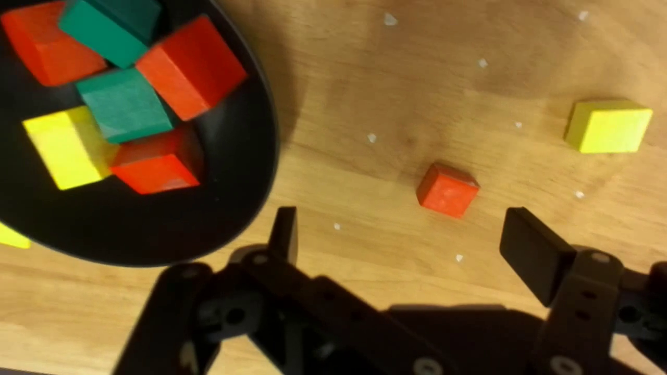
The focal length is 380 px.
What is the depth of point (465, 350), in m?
0.083
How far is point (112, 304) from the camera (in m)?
0.332
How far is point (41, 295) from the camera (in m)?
0.324
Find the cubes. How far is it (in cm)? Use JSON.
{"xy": [128, 107], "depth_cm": 20.8}
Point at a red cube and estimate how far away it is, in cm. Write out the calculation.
Location: (448, 190)
Edges: (421, 180), (472, 200)
Span in pixels = sqrt((472 - 421)**2 + (200 - 180)**2) = 55 px
True span ~ 3.7 cm
Distance from the camera = focal length * true span / span in pixels = 380 * 3.7 / 55 = 25.6 cm
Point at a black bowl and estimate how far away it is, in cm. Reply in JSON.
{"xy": [239, 155], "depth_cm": 23.6}
